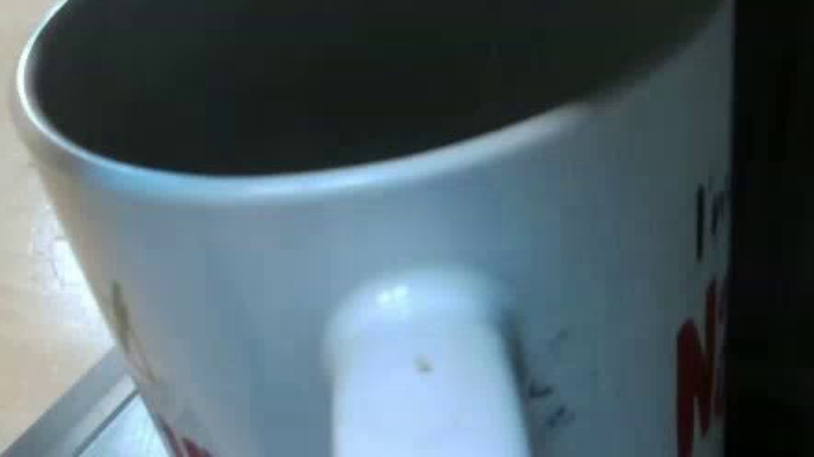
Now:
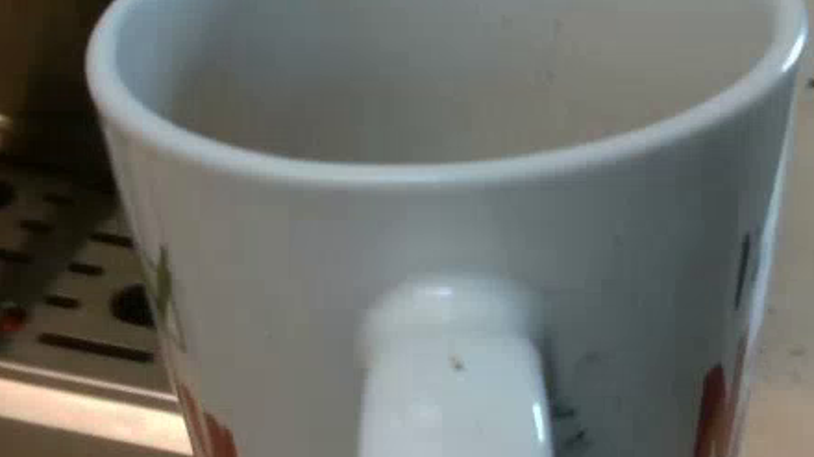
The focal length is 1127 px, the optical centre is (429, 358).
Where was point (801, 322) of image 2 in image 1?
out of view
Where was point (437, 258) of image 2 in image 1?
moved
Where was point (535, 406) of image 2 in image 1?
moved
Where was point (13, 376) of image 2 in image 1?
out of view
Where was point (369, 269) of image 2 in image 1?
moved
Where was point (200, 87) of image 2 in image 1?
moved
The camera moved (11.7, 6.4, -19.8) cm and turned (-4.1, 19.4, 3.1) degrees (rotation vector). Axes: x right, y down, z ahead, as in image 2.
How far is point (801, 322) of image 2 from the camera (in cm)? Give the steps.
Same point in image 1: out of view, so can't triangulate
Depth by eye: about 45.1 cm
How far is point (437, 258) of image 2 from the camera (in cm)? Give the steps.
Same point in image 1: it moved, so can't triangulate
Depth by eye: about 10.6 cm
